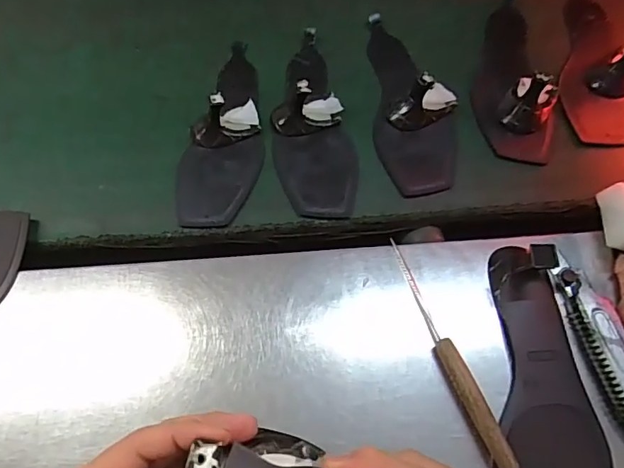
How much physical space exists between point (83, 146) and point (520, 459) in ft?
1.661

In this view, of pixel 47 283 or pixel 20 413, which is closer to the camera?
pixel 20 413

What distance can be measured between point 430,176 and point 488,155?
0.236 feet

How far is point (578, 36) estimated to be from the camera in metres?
0.629

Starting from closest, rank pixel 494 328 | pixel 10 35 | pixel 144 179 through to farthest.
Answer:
pixel 494 328
pixel 144 179
pixel 10 35

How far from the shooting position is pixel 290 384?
0.391 meters

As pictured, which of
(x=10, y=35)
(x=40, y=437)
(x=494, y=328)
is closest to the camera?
(x=40, y=437)

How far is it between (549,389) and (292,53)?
44.7cm

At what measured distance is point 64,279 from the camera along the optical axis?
42.8 centimetres

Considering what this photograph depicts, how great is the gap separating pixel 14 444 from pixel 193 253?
0.703 ft

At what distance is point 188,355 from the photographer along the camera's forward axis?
39.9 centimetres

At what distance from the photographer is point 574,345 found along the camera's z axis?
1.382ft

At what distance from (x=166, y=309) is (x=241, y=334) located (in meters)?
0.070

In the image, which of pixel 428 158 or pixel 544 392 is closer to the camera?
pixel 544 392

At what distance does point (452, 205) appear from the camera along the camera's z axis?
0.503 meters

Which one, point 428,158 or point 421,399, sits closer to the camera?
point 421,399

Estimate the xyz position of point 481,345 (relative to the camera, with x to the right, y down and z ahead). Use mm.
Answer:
(137, 92, 412)

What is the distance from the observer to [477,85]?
23.03 inches

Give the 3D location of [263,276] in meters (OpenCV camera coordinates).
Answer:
(-0.044, 0.038, 0.437)

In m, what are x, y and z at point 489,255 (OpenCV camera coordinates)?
(0.158, 0.020, 0.454)

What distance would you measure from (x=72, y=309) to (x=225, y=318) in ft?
0.446

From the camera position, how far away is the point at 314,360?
401mm

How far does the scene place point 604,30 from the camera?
2.042 feet
